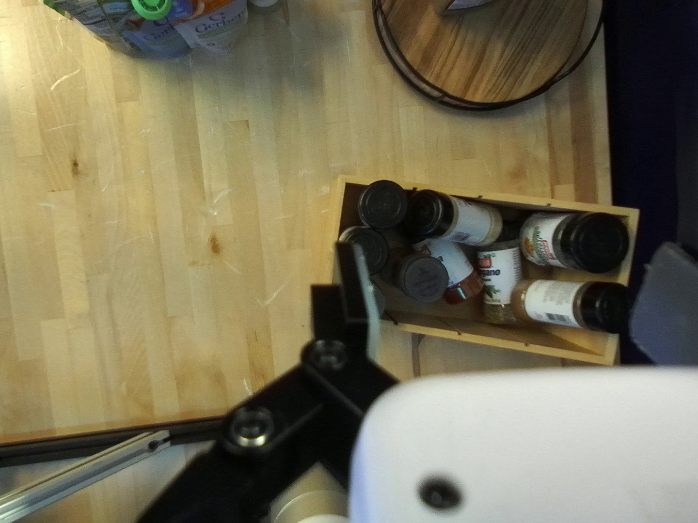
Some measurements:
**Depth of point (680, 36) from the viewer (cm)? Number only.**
70.8

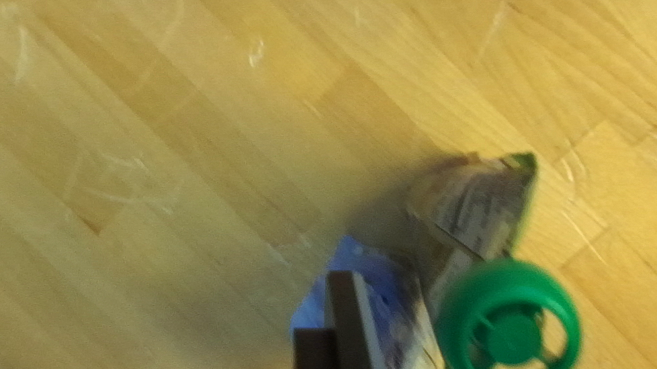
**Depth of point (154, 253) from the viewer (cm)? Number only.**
33.0

